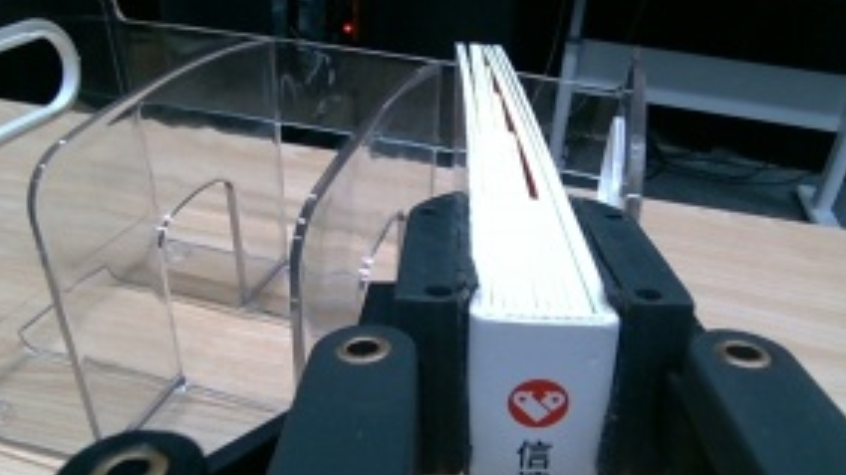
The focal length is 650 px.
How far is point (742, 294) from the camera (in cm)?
35.8
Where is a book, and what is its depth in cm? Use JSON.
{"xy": [509, 189], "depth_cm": 10.6}
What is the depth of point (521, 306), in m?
0.076
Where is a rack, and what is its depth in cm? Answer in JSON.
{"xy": [55, 213], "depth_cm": 18.6}
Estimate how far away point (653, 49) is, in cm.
167.0
